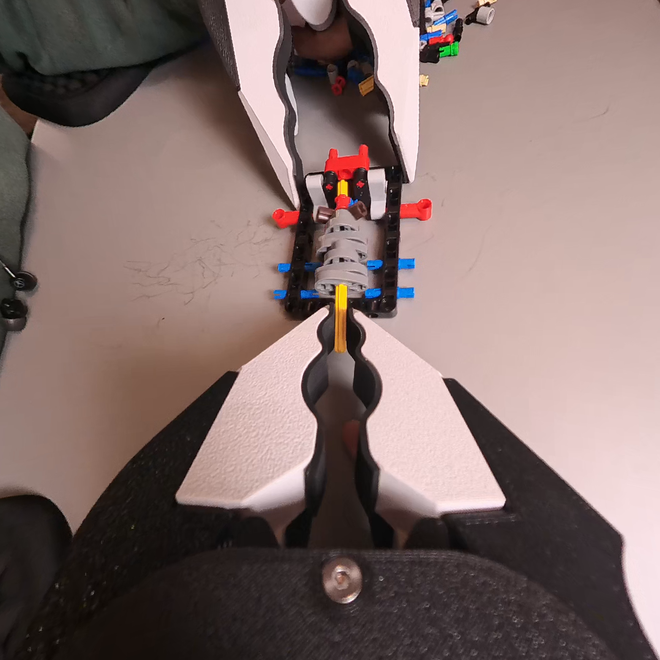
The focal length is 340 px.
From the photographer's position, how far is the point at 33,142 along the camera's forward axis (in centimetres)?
33.3

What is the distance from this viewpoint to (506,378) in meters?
0.141

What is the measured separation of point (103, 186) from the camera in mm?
276

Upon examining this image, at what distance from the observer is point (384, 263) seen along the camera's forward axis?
6.60 inches

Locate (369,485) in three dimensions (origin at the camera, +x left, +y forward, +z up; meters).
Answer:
(-0.009, 0.073, -0.035)

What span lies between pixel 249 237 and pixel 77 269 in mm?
133

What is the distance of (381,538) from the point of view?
0.132 meters

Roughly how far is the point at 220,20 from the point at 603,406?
0.241m

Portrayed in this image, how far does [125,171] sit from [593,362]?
0.330 meters

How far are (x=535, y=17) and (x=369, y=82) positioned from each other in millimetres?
108

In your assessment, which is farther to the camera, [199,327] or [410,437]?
[199,327]

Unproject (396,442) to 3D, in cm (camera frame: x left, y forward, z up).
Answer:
(-1.5, 7.4, -2.5)

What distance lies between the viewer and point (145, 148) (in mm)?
279

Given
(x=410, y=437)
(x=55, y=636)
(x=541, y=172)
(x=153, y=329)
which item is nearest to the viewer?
(x=55, y=636)

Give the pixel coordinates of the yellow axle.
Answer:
(340, 330)

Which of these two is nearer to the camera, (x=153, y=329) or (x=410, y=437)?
(x=410, y=437)

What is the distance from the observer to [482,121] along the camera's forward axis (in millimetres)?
195

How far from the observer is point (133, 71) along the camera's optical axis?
31.2cm
